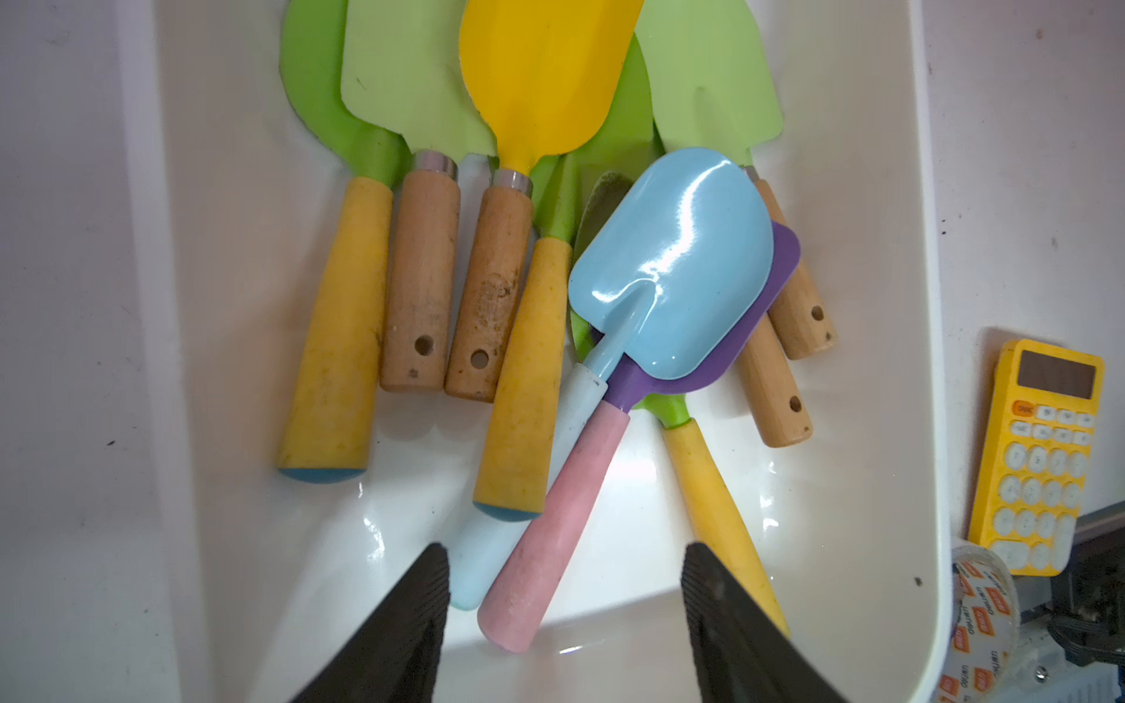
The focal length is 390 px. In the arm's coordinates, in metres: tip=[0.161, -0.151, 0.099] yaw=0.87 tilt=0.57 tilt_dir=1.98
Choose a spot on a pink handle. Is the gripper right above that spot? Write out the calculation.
Pink handle: pixel (551, 529)
Spot straight below the gripper: (533, 511)
Offset right in the picture: about 0.013 m
Offset up in the picture: about -0.017 m
Picture right, in the arm's axes = (cos(yaw), sin(yaw)) = (cos(0.87), sin(0.87)) = (0.645, 0.764)
Picture up, in the arm's axes = (-sin(yaw), cos(yaw)) = (-0.764, 0.645)
Move = offset right * picture right + offset up * picture up = 0.013 * (0.645, 0.764) + (-0.017) * (-0.764, 0.645) = (0.021, -0.001) m
Goal = tip + move = (0.161, -0.151) + (0.021, -0.001) = (0.182, -0.152) m
Length of the move = sqrt(0.021^2 + (-0.001)^2) = 0.021 m
Lined up (within 0.02 m)? 0.021 >= 0.02, so no
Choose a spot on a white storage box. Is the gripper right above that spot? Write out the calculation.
White storage box: pixel (882, 305)
Spot straight below the gripper: (533, 511)
Offset right in the picture: about 0.144 m
Offset up in the picture: about 0.068 m
Picture right, in the arm's axes = (cos(yaw), sin(yaw)) = (cos(0.87), sin(0.87)) = (0.645, 0.764)
Picture up, in the arm's axes = (-sin(yaw), cos(yaw)) = (-0.764, 0.645)
Move = offset right * picture right + offset up * picture up = 0.144 * (0.645, 0.764) + 0.068 * (-0.764, 0.645) = (0.041, 0.154) m
Goal = tip + move = (0.161, -0.151) + (0.041, 0.154) = (0.202, 0.003) m
Length of the move = sqrt(0.041^2 + 0.154^2) = 0.159 m
Lined up (within 0.02 m)? 0.159 >= 0.02, so no
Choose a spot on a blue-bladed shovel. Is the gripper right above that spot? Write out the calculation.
Blue-bladed shovel: pixel (670, 261)
Spot straight below the gripper: (533, 511)
Offset right in the picture: about 0.057 m
Offset up in the picture: about 0.085 m
Picture right, in the arm's axes = (cos(yaw), sin(yaw)) = (cos(0.87), sin(0.87)) = (0.645, 0.764)
Picture up, in the arm's axes = (-sin(yaw), cos(yaw)) = (-0.764, 0.645)
Move = offset right * picture right + offset up * picture up = 0.057 * (0.645, 0.764) + 0.085 * (-0.764, 0.645) = (-0.028, 0.098) m
Goal = tip + move = (0.161, -0.151) + (-0.028, 0.098) = (0.133, -0.053) m
Length of the move = sqrt((-0.028)^2 + 0.098^2) = 0.102 m
Lined up (within 0.02 m)? 0.102 >= 0.02, so no
